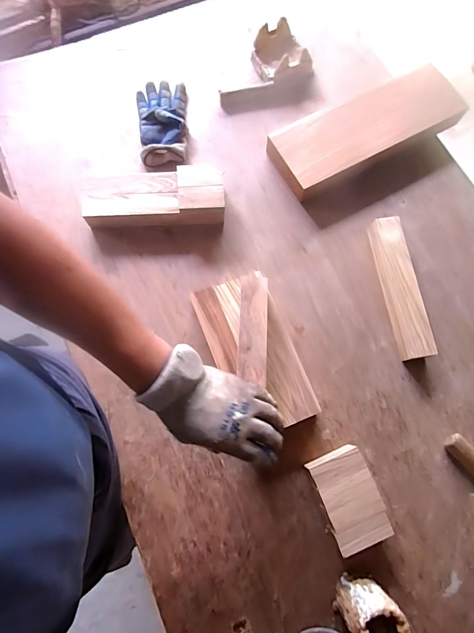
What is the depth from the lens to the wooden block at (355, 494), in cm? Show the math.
Edge pixels: (330, 452), (370, 547)
True size parallel to the image plane ≈ 15.6 cm
Apparent size = sqrt((370 - 330)^2 + (547 - 452)^2) = 103 px
Focal length ≈ 350 px
Distance from the camera = focal length * true size / apparent size = 350 * 15.6 / 103 = 53.0 cm
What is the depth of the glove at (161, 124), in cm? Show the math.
Edge pixels: (160, 81), (167, 164)
True size parallel to the image plane ≈ 17.1 cm
Apparent size = sqrt((167 - 160)^2 + (164 - 81)^2) = 83 px
Distance from the camera = focal length * true size / apparent size = 350 * 17.1 / 83 = 72.1 cm
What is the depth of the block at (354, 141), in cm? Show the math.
Edge pixels: (278, 172), (453, 86)
True size parallel to the image plane ≈ 38.5 cm
Apparent size = sqrt((453 - 278)^2 + (172 - 86)^2) = 195 px
Distance from the camera = focal length * true size / apparent size = 350 * 38.5 / 195 = 69.1 cm
